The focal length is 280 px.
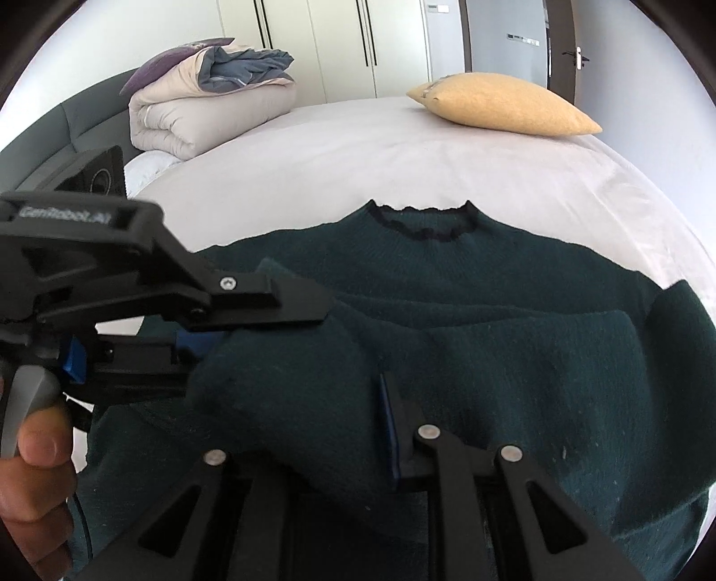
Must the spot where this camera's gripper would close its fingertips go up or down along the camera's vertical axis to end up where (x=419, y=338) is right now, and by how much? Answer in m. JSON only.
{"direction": "up", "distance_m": 0.022}

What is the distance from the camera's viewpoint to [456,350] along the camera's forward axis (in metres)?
0.124

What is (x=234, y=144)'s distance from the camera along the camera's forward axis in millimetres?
714

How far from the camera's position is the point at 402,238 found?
0.209 m

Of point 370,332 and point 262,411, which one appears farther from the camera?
point 370,332

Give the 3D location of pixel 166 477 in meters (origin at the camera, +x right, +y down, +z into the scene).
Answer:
(-0.105, 0.093, 0.103)

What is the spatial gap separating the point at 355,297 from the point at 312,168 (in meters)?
0.334

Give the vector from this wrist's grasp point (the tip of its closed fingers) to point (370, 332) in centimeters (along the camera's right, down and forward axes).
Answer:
(0.6, -2.5, 0.8)

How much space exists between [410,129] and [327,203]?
1.212 feet

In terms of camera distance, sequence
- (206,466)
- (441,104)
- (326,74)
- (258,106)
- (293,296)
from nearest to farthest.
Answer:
1. (206,466)
2. (293,296)
3. (441,104)
4. (258,106)
5. (326,74)

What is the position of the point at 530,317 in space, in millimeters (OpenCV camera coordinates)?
(101, 4, 137)

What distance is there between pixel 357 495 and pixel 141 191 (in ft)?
3.471

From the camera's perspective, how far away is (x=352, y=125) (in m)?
0.591

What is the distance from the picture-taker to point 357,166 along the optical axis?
0.379 meters

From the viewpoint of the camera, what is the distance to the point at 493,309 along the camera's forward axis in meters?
0.148

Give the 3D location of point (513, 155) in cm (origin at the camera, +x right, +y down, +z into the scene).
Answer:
(27.4, -26.9, 36.6)

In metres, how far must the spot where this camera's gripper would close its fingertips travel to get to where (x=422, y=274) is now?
0.091

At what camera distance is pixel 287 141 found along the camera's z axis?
576mm

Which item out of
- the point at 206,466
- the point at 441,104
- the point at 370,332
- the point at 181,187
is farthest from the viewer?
the point at 181,187

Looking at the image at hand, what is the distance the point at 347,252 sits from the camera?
20.3 centimetres

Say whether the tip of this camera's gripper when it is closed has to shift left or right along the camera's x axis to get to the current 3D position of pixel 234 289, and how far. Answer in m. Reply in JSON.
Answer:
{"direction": "left", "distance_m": 0.042}

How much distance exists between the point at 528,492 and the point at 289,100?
1.435 meters

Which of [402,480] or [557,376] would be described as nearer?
[402,480]

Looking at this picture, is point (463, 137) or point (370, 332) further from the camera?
point (463, 137)

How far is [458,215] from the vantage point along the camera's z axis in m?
0.225

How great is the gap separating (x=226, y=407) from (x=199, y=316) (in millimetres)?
32

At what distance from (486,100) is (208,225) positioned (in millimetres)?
564
